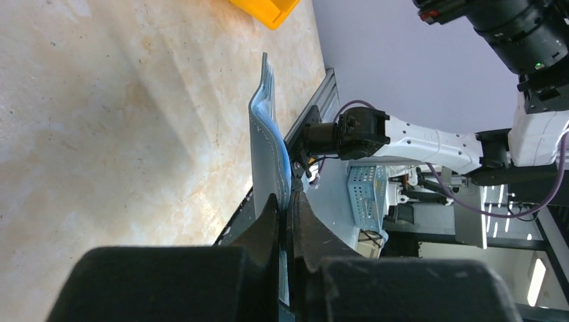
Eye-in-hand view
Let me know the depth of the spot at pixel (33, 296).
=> Approximately 17.2 centimeters.
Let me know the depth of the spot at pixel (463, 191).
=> Approximately 103.9 centimeters.
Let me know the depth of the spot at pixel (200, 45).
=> Approximately 31.2 centimeters.
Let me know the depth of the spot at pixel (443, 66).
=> Approximately 70.4 centimeters.
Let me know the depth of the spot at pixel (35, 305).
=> Approximately 17.3 centimeters.
